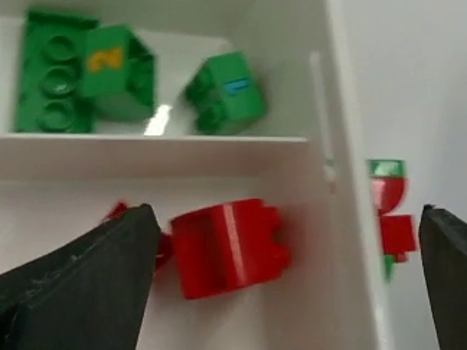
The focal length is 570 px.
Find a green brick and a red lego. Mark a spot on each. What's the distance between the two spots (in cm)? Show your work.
Green brick: at (51, 107), depth ≈ 23.6 cm
Red lego: at (227, 251), depth ≈ 21.4 cm
Gap across the image ≈ 9.6 cm
Depth gap = 23.6 - 21.4 = 2.2 cm
Distance = sqrt(gap across the image^2 + depth gap^2) = sqrt(9.6^2 + 2.2^2) = 9.8 cm
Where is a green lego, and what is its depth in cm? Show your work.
Position in the image: (118, 78)
Edges: (115, 118), (118, 26)
Size in the image = sqrt((118 - 115)^2 + (118 - 26)^2) = 92 px
Real size ≈ 4.0 cm
Depth = focal length * real size / size in the image = 570 * 4.0 / 92 = 24.8 cm
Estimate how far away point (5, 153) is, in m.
0.192
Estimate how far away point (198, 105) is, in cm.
27.2
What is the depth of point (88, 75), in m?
0.234
